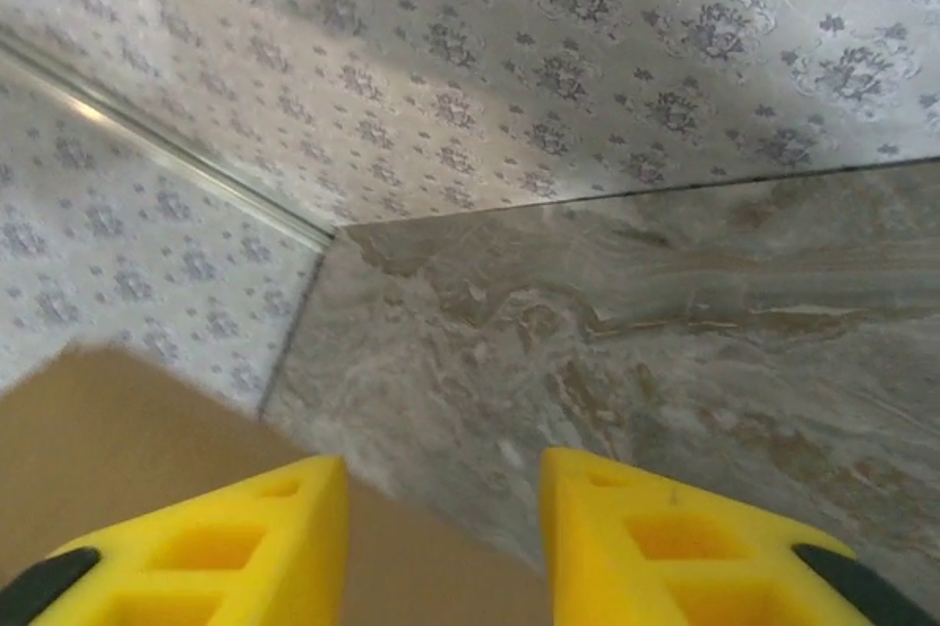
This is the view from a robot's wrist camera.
Input: What lateral correction lines the TCP up with the cardboard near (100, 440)?
A. left by 6.8 cm
B. right by 6.8 cm
Output: A. left by 6.8 cm
Input: From the tips of the fingers, how far forward along the approach axis is the cardboard?
A. 2.5 cm
B. 1.2 cm
Output: A. 2.5 cm
